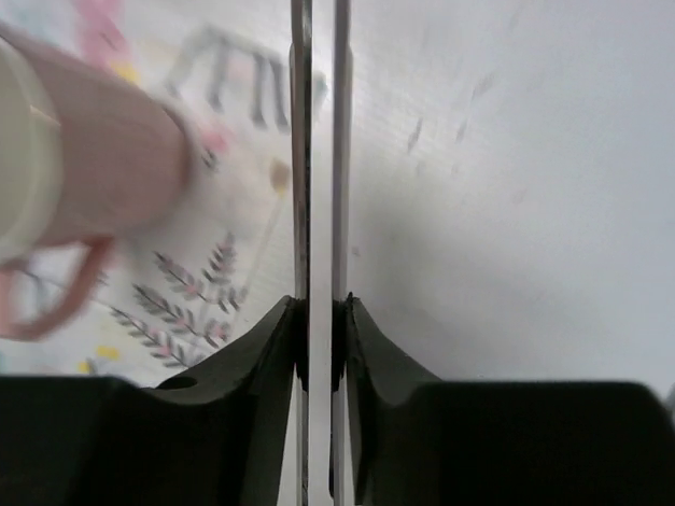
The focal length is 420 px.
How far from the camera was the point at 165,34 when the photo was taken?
0.751ft

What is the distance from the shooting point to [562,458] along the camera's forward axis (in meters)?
0.03

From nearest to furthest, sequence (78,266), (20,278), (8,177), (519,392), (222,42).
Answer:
(519,392) → (8,177) → (78,266) → (222,42) → (20,278)

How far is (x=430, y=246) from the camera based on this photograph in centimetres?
23.3

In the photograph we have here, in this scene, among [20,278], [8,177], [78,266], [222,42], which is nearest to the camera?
[8,177]

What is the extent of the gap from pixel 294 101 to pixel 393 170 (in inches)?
2.56

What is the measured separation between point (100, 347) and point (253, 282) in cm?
11.3

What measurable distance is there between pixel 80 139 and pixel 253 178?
10.2 cm

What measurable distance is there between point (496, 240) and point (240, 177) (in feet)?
0.48

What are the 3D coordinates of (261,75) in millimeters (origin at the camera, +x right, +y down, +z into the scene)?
(-41, -95, 227)

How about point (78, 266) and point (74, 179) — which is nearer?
point (74, 179)

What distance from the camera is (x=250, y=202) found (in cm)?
24.0

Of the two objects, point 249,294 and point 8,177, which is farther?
point 249,294

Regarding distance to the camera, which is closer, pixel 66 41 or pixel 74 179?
pixel 74 179

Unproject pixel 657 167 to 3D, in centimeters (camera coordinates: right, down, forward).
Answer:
(16.4, -4.4, 21.4)

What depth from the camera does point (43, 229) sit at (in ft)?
0.46

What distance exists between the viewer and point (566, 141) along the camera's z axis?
0.710ft

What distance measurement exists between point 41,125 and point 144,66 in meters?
0.12

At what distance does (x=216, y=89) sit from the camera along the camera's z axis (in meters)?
0.23

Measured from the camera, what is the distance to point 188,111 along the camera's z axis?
0.23m

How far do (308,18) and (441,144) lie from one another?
0.315ft

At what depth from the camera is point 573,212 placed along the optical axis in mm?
222

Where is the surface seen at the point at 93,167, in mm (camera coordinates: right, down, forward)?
(-90, -31, 154)
